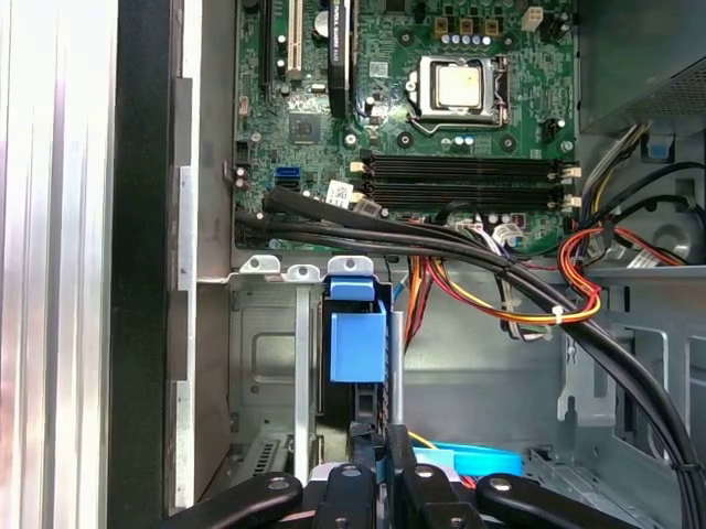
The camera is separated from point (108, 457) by 0.145 metres.
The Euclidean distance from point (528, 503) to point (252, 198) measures 0.257 metres.
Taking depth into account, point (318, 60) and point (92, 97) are 0.170 metres apart.
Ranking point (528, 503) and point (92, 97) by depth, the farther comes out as point (92, 97).
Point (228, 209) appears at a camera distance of 0.295 metres.
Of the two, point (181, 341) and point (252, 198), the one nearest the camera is point (181, 341).
